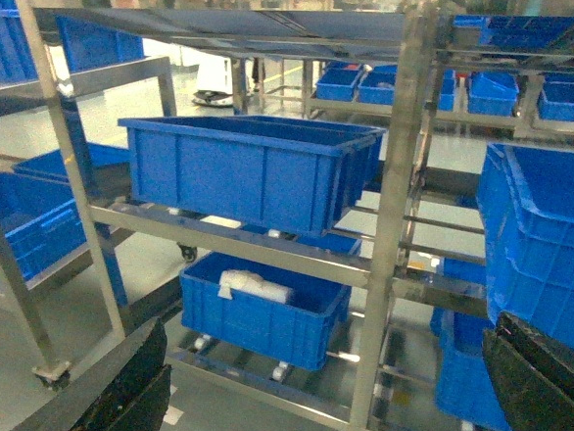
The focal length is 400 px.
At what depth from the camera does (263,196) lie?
74.6 cm

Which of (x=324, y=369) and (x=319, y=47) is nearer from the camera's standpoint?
(x=319, y=47)

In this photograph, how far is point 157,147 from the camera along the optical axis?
812mm

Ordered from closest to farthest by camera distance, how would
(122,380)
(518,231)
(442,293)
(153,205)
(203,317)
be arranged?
(122,380), (518,231), (442,293), (153,205), (203,317)

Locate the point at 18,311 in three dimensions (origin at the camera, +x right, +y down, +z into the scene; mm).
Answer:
(-710, 254, 1048)

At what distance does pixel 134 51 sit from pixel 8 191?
0.664 metres

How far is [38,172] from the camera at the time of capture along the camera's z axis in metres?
1.393

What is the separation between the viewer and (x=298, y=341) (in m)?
0.958

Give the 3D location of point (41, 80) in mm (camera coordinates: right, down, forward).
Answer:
(-457, -251, 757)

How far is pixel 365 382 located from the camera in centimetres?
76.5

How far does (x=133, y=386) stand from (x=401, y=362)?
1386 millimetres

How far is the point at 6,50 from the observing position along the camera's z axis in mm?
1050

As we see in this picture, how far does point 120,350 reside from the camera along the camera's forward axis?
8.2 centimetres

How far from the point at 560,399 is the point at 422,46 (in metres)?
0.484

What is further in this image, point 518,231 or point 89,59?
point 89,59

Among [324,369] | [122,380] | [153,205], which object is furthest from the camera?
[324,369]

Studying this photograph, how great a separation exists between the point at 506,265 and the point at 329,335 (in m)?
0.587

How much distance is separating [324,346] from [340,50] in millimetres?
707

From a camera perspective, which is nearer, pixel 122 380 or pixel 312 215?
pixel 122 380

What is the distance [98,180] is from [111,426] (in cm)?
93.3

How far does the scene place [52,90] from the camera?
76.1 centimetres

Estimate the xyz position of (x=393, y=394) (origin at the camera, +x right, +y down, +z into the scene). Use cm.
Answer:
(33.2, 56.0, 120.5)

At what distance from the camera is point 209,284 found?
1.010m
